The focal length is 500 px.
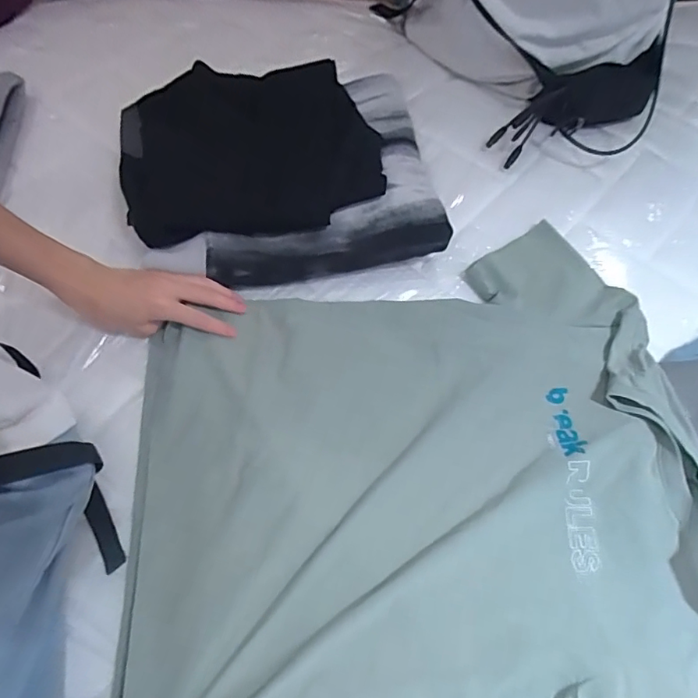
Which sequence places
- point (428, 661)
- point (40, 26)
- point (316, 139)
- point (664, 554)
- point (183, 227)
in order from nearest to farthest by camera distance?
point (428, 661), point (664, 554), point (183, 227), point (316, 139), point (40, 26)

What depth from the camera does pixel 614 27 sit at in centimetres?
66.2

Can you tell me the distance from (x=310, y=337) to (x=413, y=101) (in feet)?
1.333

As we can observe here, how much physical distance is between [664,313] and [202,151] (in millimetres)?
574

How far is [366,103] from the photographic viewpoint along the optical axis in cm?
68.4

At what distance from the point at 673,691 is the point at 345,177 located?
2.003 feet

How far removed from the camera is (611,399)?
0.519m

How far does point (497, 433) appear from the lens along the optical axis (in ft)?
1.691

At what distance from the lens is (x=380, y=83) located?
2.327 ft

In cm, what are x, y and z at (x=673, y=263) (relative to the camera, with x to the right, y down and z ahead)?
(40.6, -10.2, 63.8)

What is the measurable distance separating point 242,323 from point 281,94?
0.992 ft

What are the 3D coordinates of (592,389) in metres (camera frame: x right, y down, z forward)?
(0.267, 0.047, 0.544)

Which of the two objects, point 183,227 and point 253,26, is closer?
point 183,227

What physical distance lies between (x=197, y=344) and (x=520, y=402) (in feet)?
1.162

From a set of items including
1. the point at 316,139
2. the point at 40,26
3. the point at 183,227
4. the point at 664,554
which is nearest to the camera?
the point at 664,554

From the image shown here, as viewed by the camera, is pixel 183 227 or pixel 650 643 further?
pixel 183 227

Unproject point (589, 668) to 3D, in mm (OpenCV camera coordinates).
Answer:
(215, 286, 412)

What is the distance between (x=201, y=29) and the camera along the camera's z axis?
2.593ft

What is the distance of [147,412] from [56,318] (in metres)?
0.166

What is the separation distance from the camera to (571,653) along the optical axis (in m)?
0.418

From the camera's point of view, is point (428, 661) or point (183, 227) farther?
point (183, 227)

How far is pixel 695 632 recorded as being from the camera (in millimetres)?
429

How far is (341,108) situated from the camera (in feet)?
2.210
